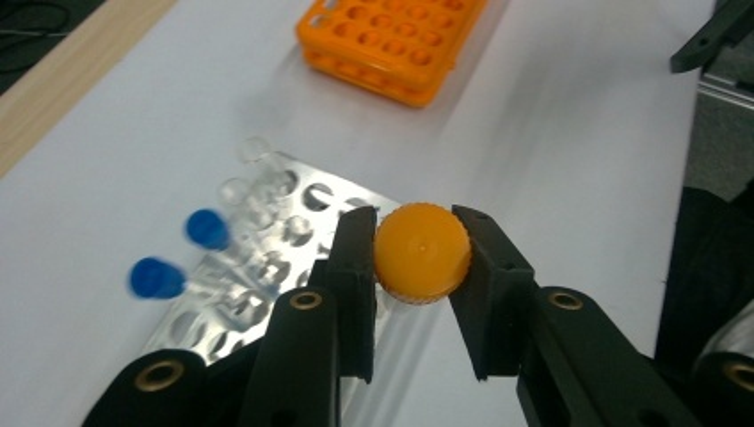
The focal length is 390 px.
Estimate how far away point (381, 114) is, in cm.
33.5
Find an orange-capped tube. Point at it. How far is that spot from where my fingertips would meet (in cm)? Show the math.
Where the fingertips would meet: at (412, 235), depth ≈ 11.2 cm
Orange-capped tube: at (422, 255), depth ≈ 8.7 cm
Ahead = object depth - fingertip depth = 8.7 - 11.2 = -2.5 cm
Right of the fingertips ≈ 0.0 cm
Down from the fingertips ≈ 0.3 cm
Distance = sqrt(ahead^2 + right^2 + down^2) = sqrt((-2.5)^2 + 0.0^2 + 0.3^2) = 2.5 cm
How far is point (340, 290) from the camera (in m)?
0.077
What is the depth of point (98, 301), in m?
0.271
